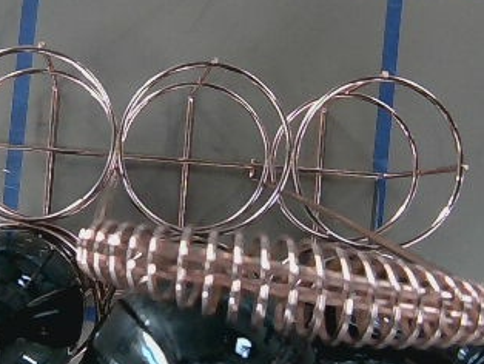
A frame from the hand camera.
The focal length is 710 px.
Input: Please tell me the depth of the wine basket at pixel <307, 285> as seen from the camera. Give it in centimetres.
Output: 14.8 cm.
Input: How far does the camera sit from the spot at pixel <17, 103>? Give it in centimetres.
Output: 44.8 cm.
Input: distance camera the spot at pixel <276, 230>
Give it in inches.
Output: 18.5 in.
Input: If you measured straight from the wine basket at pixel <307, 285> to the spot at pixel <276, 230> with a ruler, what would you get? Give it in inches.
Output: 12.7 in.
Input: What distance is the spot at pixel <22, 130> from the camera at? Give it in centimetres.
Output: 44.8 cm.
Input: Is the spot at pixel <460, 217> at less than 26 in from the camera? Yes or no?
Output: Yes.
